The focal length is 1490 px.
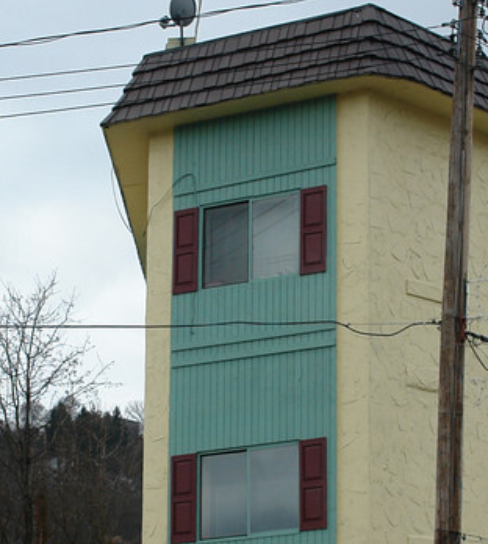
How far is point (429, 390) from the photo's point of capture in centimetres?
2024

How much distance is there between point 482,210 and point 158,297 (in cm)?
489

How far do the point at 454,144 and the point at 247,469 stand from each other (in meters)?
5.85

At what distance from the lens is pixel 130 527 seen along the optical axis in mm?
44902

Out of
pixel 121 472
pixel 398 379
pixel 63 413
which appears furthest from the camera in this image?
pixel 121 472

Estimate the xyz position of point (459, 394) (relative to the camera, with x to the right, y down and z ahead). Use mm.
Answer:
(2358, 1344, 16238)

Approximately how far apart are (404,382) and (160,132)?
17.6 feet

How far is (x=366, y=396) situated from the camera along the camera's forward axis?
19.4 m

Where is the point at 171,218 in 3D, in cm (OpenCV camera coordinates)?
(-104, -77, 2173)

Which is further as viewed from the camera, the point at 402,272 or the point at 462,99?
the point at 402,272

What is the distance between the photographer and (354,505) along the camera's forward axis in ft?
62.7

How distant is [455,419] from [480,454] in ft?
16.1

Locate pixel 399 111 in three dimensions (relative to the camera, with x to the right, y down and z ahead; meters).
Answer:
(2.17, -2.23, 20.81)

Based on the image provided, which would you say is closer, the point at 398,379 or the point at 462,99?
the point at 462,99

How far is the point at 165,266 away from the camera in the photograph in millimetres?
21671

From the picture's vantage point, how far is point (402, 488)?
19.5 metres

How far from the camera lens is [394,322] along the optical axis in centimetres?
1998

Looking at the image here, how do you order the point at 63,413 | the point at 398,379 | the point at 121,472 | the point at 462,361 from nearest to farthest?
the point at 462,361 → the point at 398,379 → the point at 63,413 → the point at 121,472

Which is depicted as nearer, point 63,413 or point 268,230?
point 268,230

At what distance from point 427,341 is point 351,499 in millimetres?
2577

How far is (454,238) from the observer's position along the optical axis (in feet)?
54.3

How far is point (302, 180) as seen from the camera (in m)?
20.7

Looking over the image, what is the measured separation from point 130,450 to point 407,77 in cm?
2697
